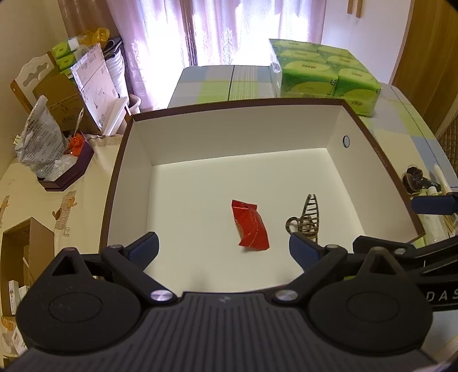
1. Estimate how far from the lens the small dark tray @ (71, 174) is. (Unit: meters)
~0.707 meters
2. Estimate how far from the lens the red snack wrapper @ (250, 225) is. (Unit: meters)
~0.272 meters
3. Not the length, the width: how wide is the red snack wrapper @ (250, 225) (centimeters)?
~3.6 centimeters
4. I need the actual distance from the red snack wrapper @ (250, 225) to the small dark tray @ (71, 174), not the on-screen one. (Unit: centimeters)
~79.3 centimeters
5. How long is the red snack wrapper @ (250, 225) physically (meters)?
~0.068 meters
